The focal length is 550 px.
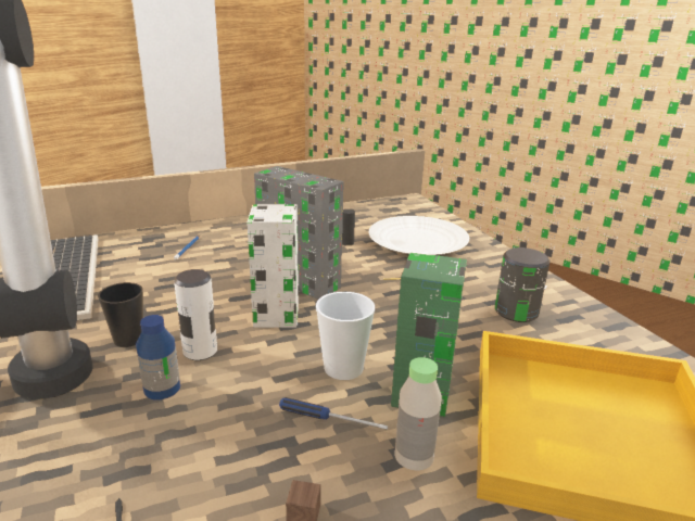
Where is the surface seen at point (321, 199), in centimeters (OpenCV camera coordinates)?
(-4.3, -10.2, 91.6)

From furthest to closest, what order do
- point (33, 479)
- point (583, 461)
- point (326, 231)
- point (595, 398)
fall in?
point (326, 231), point (595, 398), point (583, 461), point (33, 479)

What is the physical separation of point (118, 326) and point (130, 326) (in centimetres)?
1.8

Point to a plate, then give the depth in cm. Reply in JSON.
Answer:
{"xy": [418, 234], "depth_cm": 128.1}

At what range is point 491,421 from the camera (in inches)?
28.54

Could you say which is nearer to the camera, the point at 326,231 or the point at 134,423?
the point at 134,423

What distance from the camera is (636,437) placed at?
0.71 meters

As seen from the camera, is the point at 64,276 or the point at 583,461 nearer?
the point at 583,461

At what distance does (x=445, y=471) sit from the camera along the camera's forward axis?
2.130 ft

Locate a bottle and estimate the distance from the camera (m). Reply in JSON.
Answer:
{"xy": [418, 416], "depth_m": 0.614}

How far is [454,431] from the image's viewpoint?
71.0 cm

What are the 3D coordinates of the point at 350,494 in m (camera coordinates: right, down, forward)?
(0.003, 0.261, 0.612)

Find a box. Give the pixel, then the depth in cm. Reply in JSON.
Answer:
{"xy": [428, 318], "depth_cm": 67.6}

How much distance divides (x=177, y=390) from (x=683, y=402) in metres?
0.69

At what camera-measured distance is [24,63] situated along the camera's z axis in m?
0.64

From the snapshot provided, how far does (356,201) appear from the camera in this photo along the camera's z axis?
4.900ft

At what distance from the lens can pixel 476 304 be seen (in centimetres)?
100.6

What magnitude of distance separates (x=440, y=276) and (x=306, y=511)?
30.2cm

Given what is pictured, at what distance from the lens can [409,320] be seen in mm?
683

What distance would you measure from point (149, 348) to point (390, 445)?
1.094ft

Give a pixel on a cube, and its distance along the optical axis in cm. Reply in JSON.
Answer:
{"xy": [303, 502], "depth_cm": 56.2}
